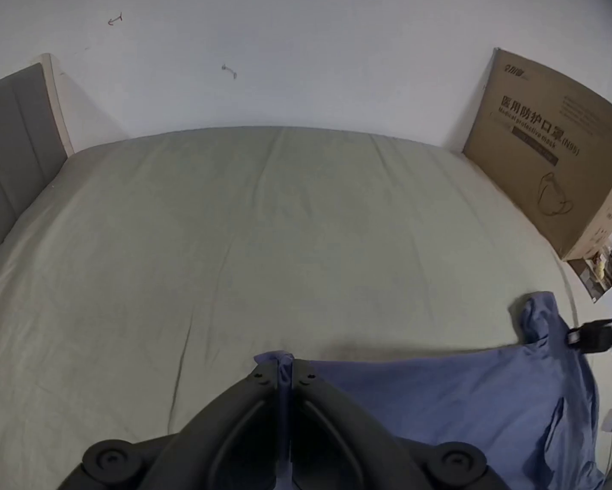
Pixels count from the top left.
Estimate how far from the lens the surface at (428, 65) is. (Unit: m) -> approximately 0.613 metres
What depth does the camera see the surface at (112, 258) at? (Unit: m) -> approximately 0.272 metres
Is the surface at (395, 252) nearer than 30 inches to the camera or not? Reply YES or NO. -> YES
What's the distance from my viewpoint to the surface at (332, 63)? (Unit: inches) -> approximately 23.4 inches
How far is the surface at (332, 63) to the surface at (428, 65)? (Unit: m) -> approximately 0.339 metres
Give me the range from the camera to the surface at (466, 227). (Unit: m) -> approximately 0.439 metres
